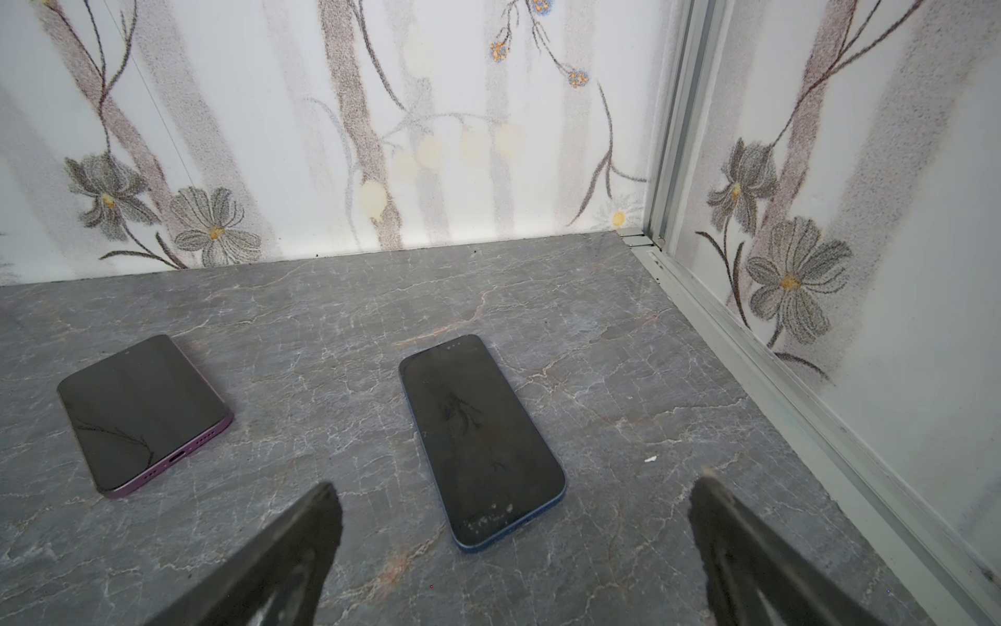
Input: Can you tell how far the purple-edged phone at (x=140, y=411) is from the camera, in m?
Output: Roughly 0.255 m.
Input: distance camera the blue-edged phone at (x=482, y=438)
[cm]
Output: 23.0 cm or so.
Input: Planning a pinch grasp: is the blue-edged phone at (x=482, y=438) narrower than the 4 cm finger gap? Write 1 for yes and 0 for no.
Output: 0
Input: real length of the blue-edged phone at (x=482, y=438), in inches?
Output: It measures roughly 5.7 in.
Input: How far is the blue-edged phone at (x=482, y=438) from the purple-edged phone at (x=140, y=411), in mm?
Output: My estimate is 251 mm.
